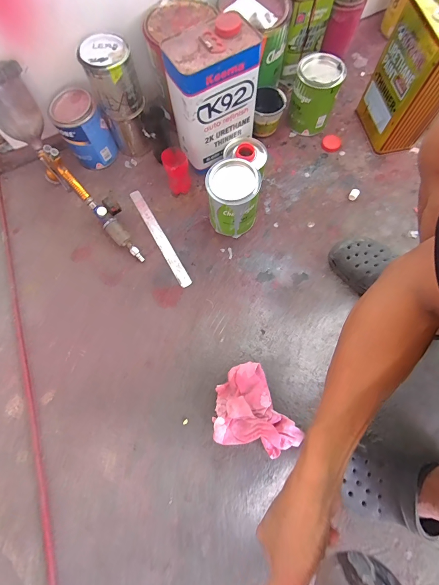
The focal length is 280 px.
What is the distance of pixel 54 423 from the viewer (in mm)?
550

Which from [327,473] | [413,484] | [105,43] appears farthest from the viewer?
[105,43]

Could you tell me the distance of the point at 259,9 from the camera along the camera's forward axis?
63.0 centimetres

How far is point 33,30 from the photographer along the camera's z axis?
564mm

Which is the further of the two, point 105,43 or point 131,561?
point 105,43

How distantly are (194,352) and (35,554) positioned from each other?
1.420 ft

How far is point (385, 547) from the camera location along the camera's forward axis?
493 mm

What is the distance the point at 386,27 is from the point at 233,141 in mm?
672

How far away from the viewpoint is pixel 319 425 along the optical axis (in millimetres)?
286

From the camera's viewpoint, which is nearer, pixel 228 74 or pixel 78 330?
pixel 228 74

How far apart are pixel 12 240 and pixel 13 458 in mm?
470

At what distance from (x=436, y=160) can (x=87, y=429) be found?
2.174 feet

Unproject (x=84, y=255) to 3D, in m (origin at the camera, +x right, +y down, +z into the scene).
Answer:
(-0.315, -0.087, 0.658)

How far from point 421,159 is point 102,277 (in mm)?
596

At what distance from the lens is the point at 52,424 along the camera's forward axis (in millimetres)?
550

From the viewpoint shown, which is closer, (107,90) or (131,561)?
(131,561)

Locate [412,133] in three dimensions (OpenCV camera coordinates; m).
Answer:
(0.456, -0.376, 0.665)

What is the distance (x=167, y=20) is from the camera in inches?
24.14

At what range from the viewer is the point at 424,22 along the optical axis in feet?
1.706

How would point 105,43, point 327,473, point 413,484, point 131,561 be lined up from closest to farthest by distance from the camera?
point 327,473 → point 413,484 → point 131,561 → point 105,43

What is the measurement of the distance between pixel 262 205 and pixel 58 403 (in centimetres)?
61.9

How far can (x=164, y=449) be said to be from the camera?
531 millimetres

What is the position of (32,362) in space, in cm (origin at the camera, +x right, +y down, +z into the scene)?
(-39.6, 14.9, 59.6)
